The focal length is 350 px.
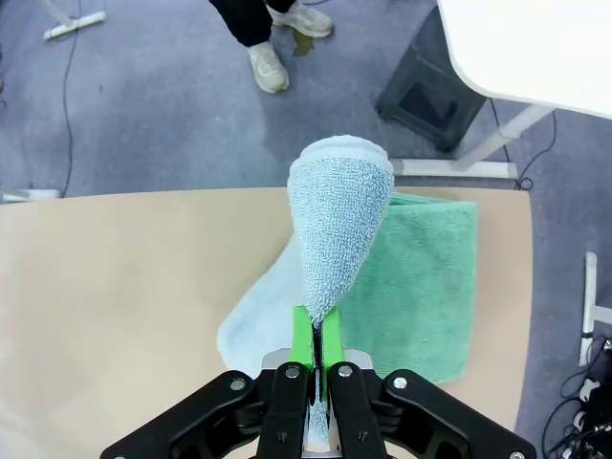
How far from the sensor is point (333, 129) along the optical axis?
4.081 ft

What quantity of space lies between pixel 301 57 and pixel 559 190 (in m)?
1.21

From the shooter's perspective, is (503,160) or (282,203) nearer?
(282,203)

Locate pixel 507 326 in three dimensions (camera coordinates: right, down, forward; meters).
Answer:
(0.222, 0.101, 0.329)

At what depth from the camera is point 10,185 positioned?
1385 mm

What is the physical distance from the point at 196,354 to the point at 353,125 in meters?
1.08

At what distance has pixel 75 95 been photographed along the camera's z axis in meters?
1.37

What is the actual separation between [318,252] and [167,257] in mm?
273

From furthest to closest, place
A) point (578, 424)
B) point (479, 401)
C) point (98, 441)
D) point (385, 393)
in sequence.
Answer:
point (578, 424)
point (98, 441)
point (479, 401)
point (385, 393)

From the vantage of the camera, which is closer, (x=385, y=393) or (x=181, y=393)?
(x=385, y=393)

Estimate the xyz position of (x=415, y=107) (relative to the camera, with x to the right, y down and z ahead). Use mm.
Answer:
(363, -427, 1063)

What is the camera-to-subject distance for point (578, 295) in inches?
44.58

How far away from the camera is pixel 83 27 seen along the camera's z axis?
4.583 ft

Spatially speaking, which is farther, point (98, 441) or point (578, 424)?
point (578, 424)

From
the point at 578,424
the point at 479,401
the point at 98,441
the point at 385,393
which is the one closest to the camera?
the point at 385,393

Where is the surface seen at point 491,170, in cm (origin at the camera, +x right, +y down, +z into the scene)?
(69.3, -24.1, 115.1)

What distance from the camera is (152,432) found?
0.248 ft

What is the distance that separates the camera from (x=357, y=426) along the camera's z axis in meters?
0.08

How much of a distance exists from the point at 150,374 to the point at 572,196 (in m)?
1.57

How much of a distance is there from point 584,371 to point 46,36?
339.4 centimetres

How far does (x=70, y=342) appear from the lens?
366 mm

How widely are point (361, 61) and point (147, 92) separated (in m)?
0.93

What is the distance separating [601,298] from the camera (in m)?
1.12
